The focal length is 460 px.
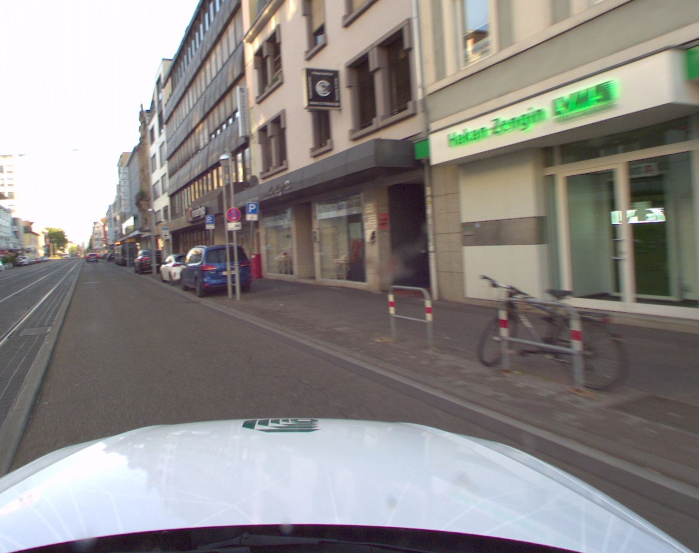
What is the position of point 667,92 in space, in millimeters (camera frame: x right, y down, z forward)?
(3944, -2330, 6490)

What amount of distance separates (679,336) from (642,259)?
296 centimetres

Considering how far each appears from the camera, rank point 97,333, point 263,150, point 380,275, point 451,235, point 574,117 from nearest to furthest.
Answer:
point 574,117 < point 97,333 < point 451,235 < point 380,275 < point 263,150

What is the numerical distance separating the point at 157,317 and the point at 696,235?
9.94m

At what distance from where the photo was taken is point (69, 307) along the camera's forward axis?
11438mm

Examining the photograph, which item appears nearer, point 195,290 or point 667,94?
point 667,94

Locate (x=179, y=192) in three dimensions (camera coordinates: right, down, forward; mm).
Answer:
(-14970, -7129, 37854)

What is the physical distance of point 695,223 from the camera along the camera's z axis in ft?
24.2

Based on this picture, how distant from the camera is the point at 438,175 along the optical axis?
11.0 m

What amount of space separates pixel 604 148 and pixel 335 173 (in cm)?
574

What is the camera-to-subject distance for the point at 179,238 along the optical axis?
41.9m

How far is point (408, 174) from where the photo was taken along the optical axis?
11782 mm

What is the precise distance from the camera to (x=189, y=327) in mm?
8990

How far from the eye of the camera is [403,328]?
8.11 meters

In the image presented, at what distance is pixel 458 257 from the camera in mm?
10810

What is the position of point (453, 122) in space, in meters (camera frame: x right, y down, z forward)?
(1.97, -3.04, 9.47)

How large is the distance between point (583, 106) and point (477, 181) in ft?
9.65

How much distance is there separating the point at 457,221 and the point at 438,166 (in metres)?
1.39

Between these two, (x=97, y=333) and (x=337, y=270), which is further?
(x=337, y=270)

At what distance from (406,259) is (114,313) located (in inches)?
327

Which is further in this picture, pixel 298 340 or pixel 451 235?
pixel 451 235

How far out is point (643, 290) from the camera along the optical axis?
9.57 metres

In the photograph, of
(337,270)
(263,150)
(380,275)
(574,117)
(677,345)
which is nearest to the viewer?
(677,345)
